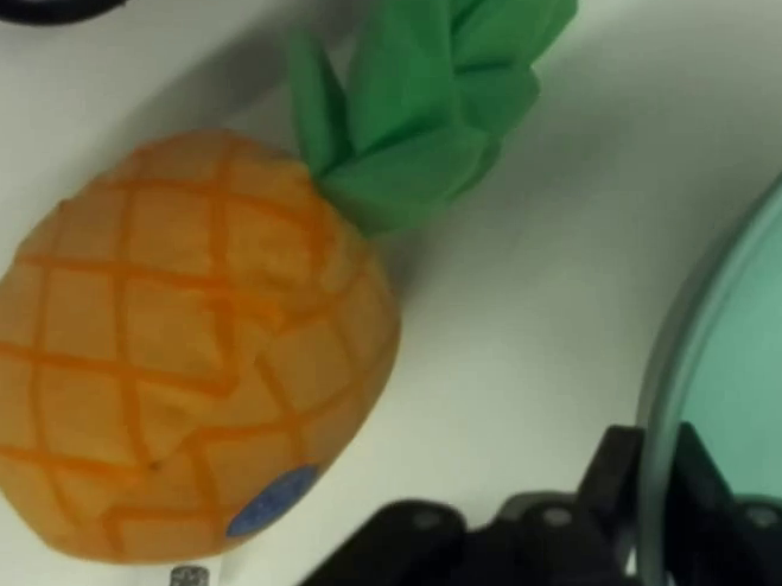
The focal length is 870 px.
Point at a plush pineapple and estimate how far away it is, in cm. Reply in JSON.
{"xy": [179, 349], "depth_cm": 16.2}
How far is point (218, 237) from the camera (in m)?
0.165
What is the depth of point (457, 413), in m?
0.248
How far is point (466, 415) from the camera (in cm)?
24.8
